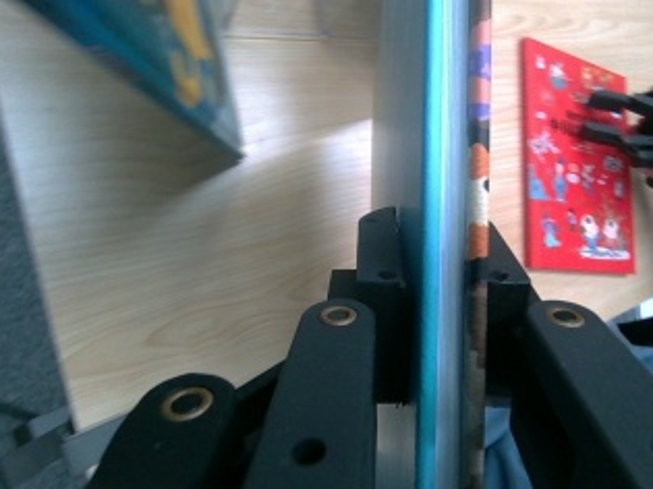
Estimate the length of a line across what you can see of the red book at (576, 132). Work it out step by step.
Physical size: about 24.4 cm
Edge pixels: (575, 57), (580, 271)
Apparent size = sqrt((580 - 575)^2 + (271 - 57)^2) = 214 px
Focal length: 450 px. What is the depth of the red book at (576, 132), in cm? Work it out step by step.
Distance = focal length * physical size / apparent size = 450 * 24.4 / 214 = 51.3 cm
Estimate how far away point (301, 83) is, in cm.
35.5
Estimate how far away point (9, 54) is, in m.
0.27
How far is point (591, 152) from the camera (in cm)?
51.1
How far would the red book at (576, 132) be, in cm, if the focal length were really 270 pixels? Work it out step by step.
Distance = focal length * physical size / apparent size = 270 * 24.4 / 214 = 30.8 cm
